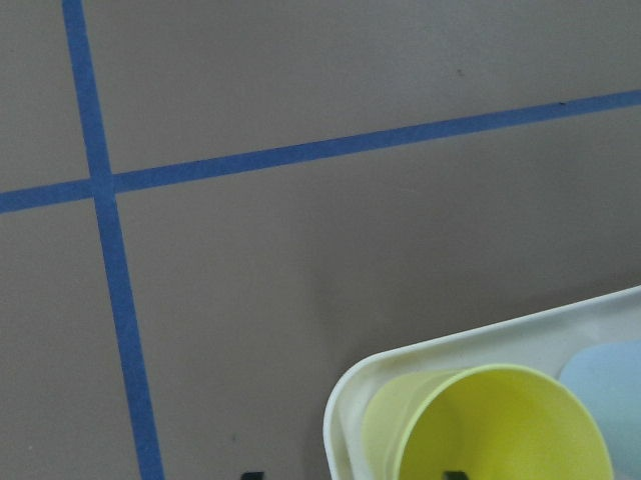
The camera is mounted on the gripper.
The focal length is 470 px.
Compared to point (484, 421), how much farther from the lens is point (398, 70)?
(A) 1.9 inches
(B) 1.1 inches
(A) 1.9 inches
